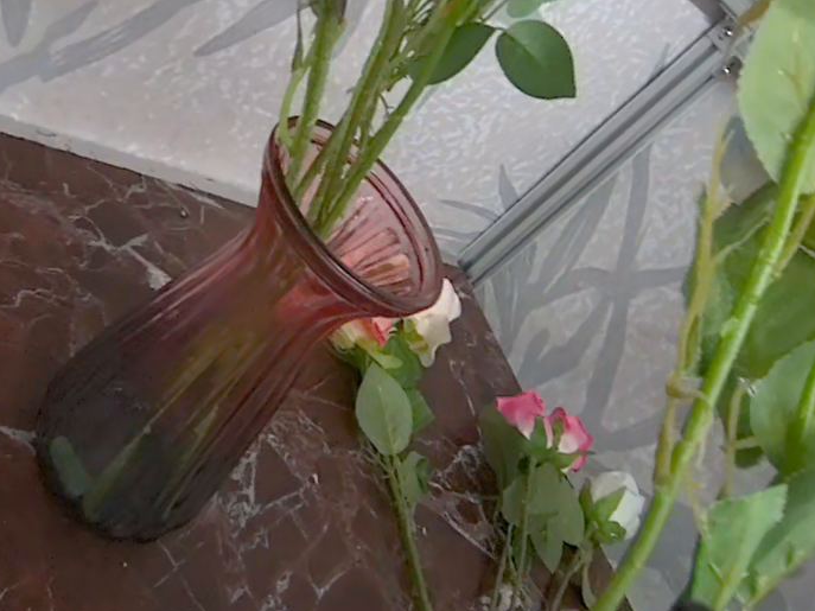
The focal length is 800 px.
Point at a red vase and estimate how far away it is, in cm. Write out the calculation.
Position in the image: (164, 398)
Edges: (82, 519), (390, 175)
Size in the image = sqrt((390 - 82)^2 + (519 - 175)^2) = 462 px
True size ≈ 22.2 cm
Depth = focal length * true size / size in the image = 800 * 22.2 / 462 = 38.4 cm
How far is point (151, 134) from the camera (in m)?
0.664
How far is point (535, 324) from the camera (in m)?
0.919
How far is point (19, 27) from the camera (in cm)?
55.8
